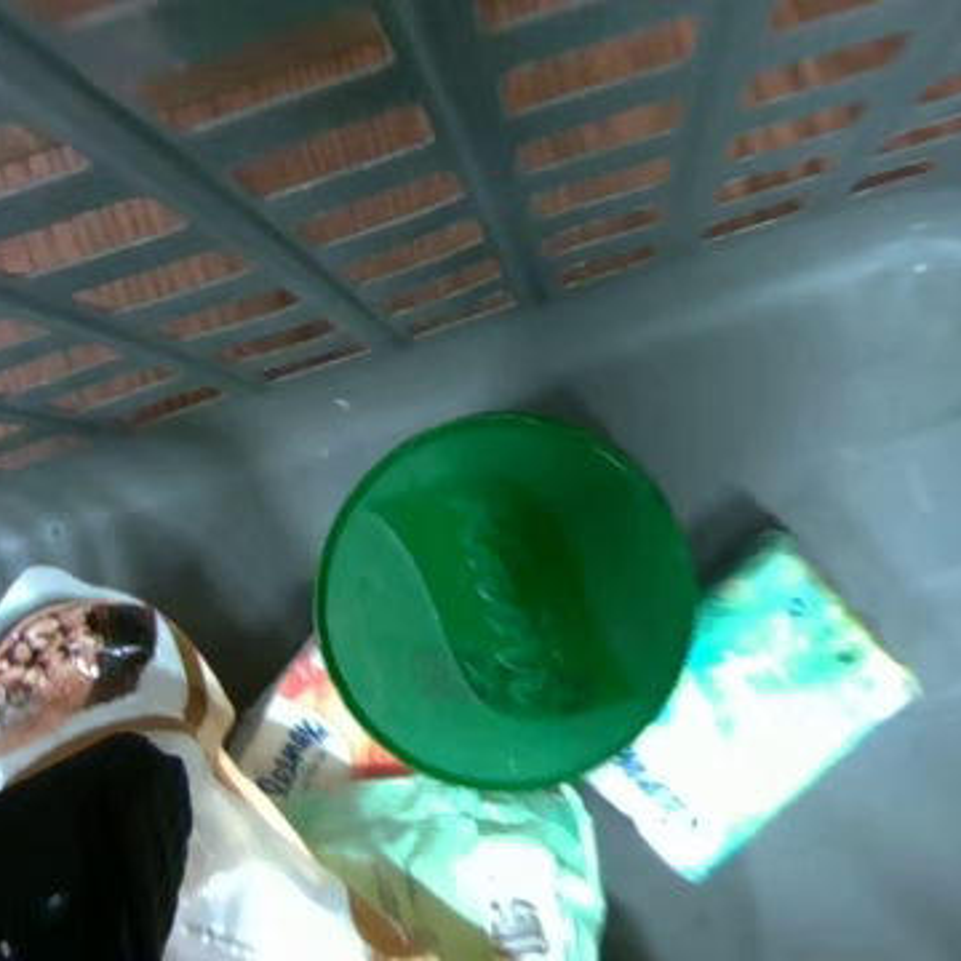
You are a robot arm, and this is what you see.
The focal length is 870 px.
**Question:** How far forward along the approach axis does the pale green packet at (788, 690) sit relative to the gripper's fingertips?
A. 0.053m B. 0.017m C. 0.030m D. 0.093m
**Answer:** D

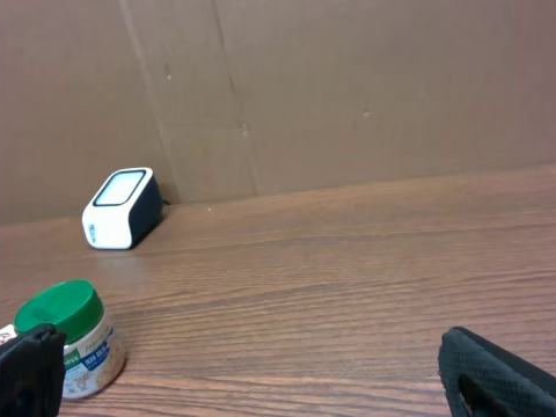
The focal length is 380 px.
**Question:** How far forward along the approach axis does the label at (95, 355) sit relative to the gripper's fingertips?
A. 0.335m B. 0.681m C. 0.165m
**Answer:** C

